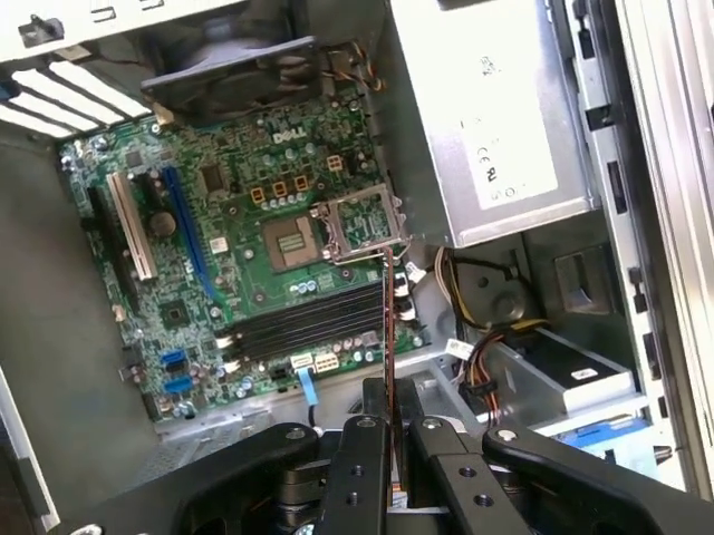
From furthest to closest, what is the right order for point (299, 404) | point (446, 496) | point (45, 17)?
point (299, 404) > point (45, 17) > point (446, 496)

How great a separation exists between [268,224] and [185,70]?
159 millimetres

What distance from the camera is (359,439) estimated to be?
0.351ft

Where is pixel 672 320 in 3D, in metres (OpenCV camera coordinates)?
(0.162, 0.025, 0.225)

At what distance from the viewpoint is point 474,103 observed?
22.3 cm

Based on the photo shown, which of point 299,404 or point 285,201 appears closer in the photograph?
point 285,201

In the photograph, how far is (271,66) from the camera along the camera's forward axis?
23.8 centimetres

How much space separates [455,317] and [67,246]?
318 mm

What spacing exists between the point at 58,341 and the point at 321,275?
19.4 centimetres

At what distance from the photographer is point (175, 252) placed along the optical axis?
1.191 ft

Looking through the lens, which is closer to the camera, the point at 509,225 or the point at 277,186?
the point at 509,225

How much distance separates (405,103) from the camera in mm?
248

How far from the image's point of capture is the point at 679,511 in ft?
0.247

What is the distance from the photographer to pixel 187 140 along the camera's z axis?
0.355 meters

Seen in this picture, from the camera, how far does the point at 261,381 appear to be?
14.87 inches

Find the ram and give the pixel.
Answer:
(387,318)

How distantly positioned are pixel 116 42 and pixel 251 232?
0.175 metres

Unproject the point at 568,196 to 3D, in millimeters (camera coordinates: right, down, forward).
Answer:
(111, -40, 231)
